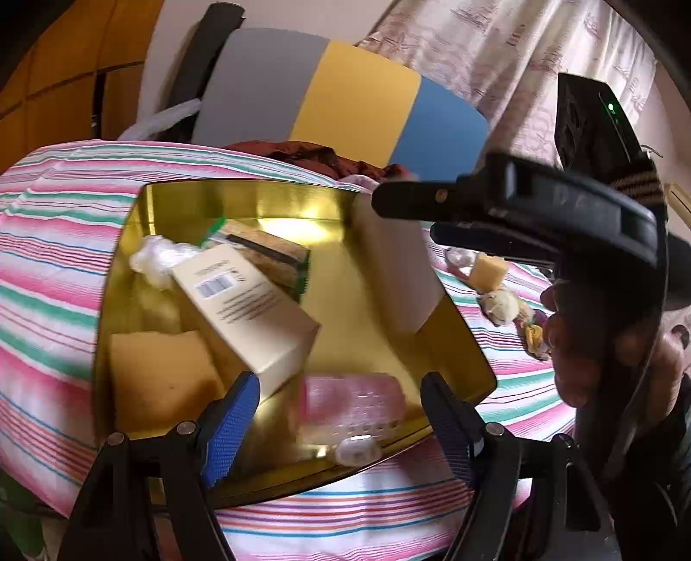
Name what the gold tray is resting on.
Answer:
A striped cloth
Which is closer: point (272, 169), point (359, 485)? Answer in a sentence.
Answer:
That would be point (359, 485).
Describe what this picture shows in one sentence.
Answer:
A black gripper with blue pads reaches toward a shiny gold tray holding a barcoded box, a tan sponge-like block, a pink translucent container and other items, on a striped cloth with a hand at the right.
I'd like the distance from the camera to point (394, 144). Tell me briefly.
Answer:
Roughly 84.8cm.
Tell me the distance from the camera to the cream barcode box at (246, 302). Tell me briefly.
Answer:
Roughly 14.9cm.
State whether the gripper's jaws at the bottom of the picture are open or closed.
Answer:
Open
